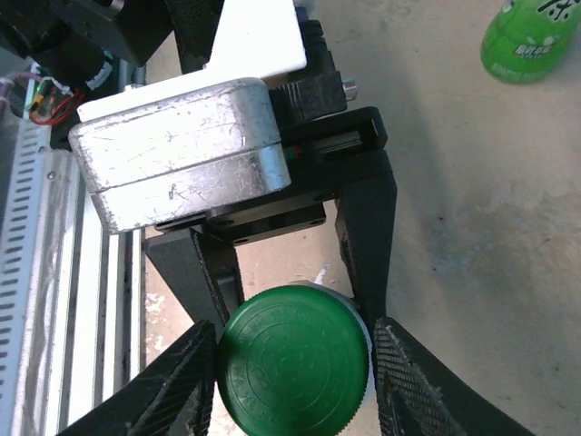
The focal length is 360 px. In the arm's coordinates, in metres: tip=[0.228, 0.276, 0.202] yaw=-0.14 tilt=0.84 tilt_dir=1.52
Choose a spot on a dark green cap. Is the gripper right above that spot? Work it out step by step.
Dark green cap: pixel (292, 359)
Where the gripper would land: (296, 337)
Gap right in the picture ≈ -0.001 m
Gap up in the picture ≈ -0.005 m
Picture right, in the arm's axes = (cos(yaw), sin(yaw)) = (cos(-0.14), sin(-0.14)) = (0.990, -0.140)
Picture up, in the arm's axes = (-sin(yaw), cos(yaw)) = (0.140, 0.990)
Move = gap right × picture right + gap up × picture up = -0.001 × (0.990, -0.140) + (-0.005) × (0.140, 0.990) = (-0.002, -0.005) m
Target = tip + move = (0.228, 0.276) + (-0.002, -0.005) = (0.226, 0.271) m
Length of the move = √((-0.002)² + (-0.005)²) = 0.005 m
Lined up (within 0.02 m)? 0.005 < 0.02, so yes
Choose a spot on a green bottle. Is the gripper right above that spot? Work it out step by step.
Green bottle: pixel (530, 36)
Where the gripper would land: (296, 337)
Gap right in the picture ≈ 0.178 m
Gap up in the picture ≈ 0.233 m
Picture right, in the arm's axes = (cos(yaw), sin(yaw)) = (cos(-0.14), sin(-0.14)) = (0.990, -0.140)
Picture up, in the arm's axes = (-sin(yaw), cos(yaw)) = (0.140, 0.990)
Move = gap right × picture right + gap up × picture up = 0.178 × (0.990, -0.140) + 0.233 × (0.140, 0.990) = (0.209, 0.206) m
Target = tip + move = (0.228, 0.276) + (0.209, 0.206) = (0.437, 0.482) m
Length of the move = √(0.209² + 0.206²) = 0.293 m
Lined up (within 0.02 m)? 0.293 ≥ 0.02, so no
